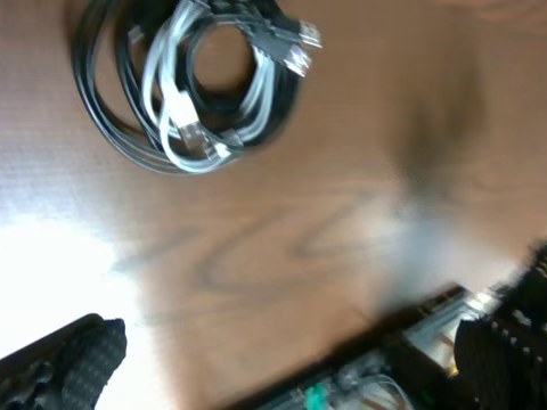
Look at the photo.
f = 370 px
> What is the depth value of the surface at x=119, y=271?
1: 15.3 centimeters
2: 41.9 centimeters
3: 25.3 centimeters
3
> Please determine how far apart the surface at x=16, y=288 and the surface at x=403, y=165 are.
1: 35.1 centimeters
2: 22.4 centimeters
1
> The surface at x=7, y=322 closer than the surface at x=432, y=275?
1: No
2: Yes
2
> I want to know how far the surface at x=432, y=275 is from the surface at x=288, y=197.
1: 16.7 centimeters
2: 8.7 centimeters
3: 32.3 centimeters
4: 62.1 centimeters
3
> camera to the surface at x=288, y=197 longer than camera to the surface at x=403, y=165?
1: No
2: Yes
1
